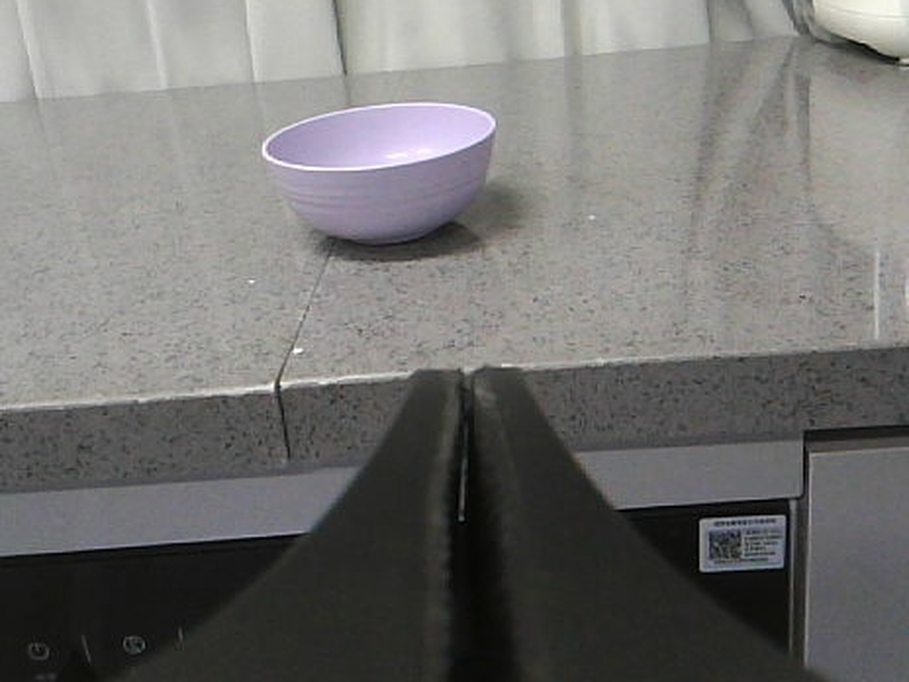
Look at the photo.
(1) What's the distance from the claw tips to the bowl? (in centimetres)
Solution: Approximately 38.0 cm.
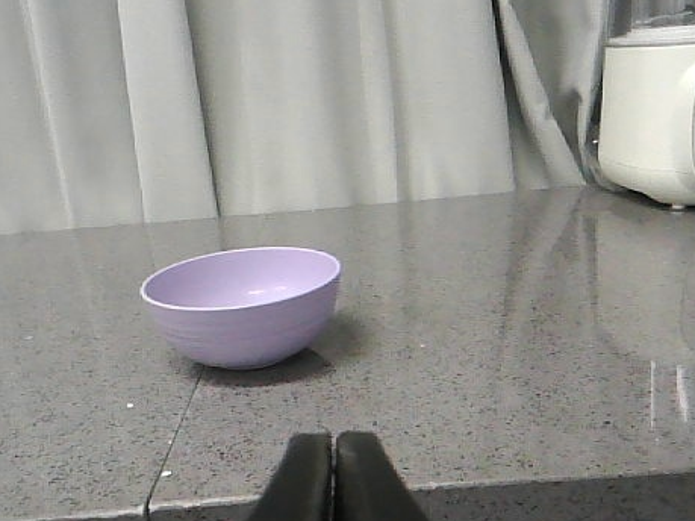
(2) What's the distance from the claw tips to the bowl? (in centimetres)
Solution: Approximately 32.9 cm.
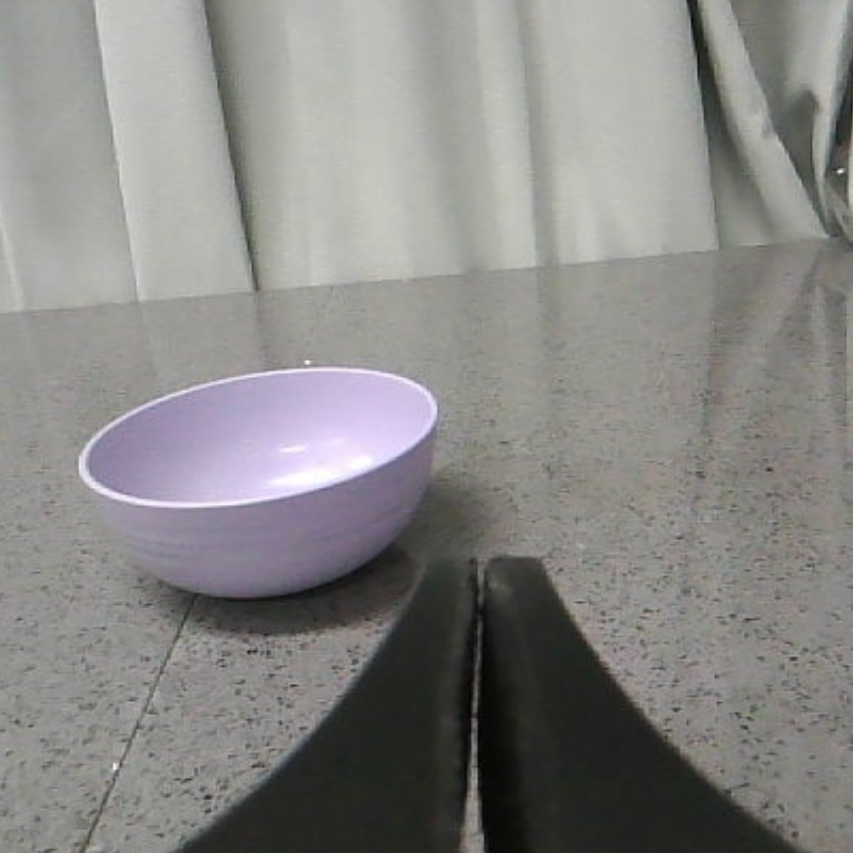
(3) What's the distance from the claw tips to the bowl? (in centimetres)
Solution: Approximately 34.6 cm.
